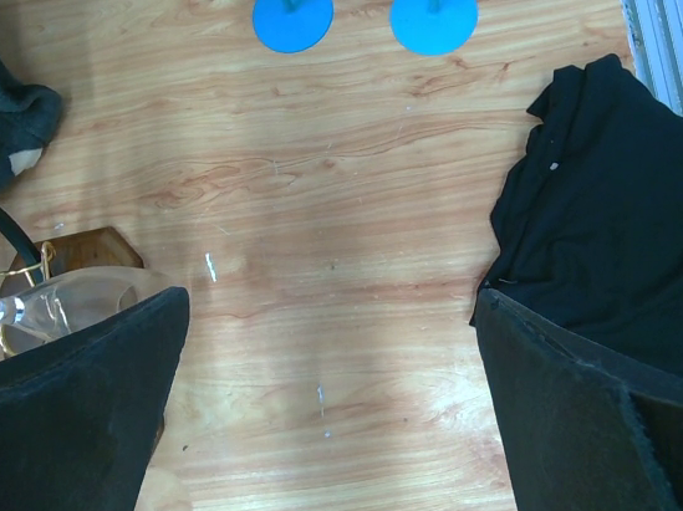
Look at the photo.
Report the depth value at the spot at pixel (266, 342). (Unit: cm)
The range from the camera to the spot at pixel (266, 342) is 41.2cm.
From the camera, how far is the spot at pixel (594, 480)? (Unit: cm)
Along the camera's viewing axis, the spot at pixel (594, 480) is 8.0cm out.
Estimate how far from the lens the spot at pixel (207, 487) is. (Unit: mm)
The distance from the camera to the spot at pixel (207, 487) is 409mm.
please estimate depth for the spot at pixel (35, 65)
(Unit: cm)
Looking through the camera, the spot at pixel (35, 65) is about 47.2cm away.
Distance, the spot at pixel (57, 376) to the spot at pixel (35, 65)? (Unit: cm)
The 3D distance between the spot at pixel (57, 376) and the spot at pixel (35, 65) comes to 50.7cm.
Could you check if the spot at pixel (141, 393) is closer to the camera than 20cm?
Yes.
